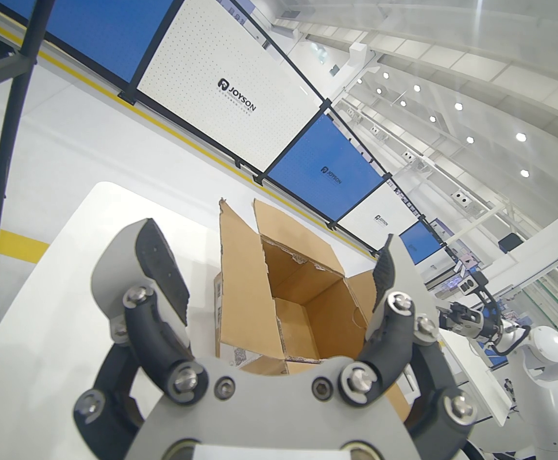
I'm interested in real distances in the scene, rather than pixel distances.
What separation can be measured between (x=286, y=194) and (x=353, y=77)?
606.4 centimetres

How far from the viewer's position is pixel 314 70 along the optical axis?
7.350 metres

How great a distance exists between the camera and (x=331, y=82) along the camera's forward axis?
7140mm

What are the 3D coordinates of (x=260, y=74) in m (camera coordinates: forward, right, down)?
(2.037, -0.171, -1.408)

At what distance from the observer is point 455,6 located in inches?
171.18

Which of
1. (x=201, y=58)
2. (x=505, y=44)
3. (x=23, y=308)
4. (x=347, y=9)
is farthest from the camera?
(x=347, y=9)

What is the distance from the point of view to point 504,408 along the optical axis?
4.442 feet

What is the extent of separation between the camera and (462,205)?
632.7 cm

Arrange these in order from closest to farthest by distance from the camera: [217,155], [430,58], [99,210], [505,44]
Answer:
[99,210] < [217,155] < [505,44] < [430,58]

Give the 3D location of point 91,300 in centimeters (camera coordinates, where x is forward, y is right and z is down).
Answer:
(32.6, -27.7, 10.5)

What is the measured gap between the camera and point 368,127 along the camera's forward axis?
7.580 metres

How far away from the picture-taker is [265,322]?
12.10 inches

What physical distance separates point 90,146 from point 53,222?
63.7cm

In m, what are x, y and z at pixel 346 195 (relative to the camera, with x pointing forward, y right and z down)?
(3.196, 0.927, -0.477)

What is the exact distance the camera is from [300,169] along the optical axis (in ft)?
9.170

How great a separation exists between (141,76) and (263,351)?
95.24 inches

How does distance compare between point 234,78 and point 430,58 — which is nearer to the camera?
point 234,78

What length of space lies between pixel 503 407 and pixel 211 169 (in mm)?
2798

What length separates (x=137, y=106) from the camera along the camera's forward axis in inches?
76.76

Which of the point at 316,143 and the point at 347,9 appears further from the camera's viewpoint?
the point at 347,9

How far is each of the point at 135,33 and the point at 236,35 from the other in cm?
78.6

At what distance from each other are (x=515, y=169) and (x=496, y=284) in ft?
9.556

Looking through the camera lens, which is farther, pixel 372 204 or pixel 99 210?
pixel 372 204
